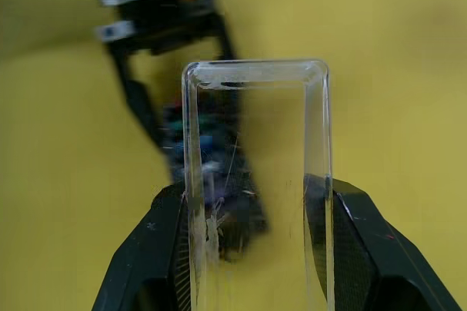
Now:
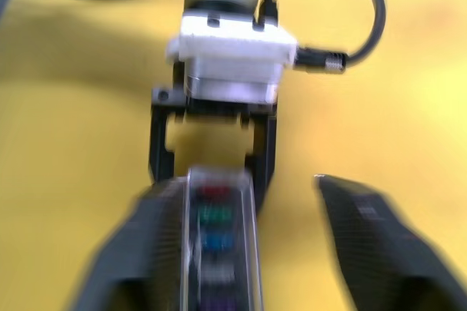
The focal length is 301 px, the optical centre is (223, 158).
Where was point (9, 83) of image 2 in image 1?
out of view
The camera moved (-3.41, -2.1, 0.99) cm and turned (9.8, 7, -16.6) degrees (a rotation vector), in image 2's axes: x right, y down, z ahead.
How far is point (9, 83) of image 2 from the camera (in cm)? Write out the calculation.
In image 1: out of view, so can't triangulate
Depth by eye ≈ 23.4 cm
